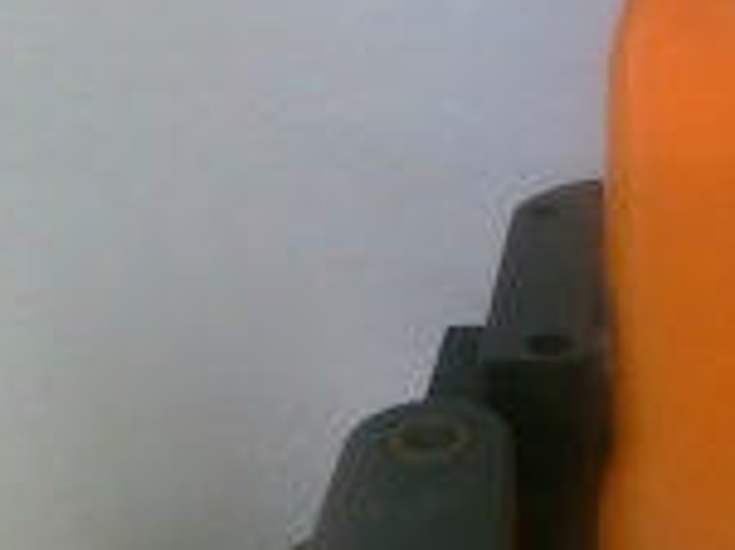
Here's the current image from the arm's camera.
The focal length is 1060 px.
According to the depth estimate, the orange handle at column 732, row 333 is 3.3 in from the camera.
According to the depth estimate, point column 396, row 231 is 7.8 in from the camera.
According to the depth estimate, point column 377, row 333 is 7.1 in from the camera.
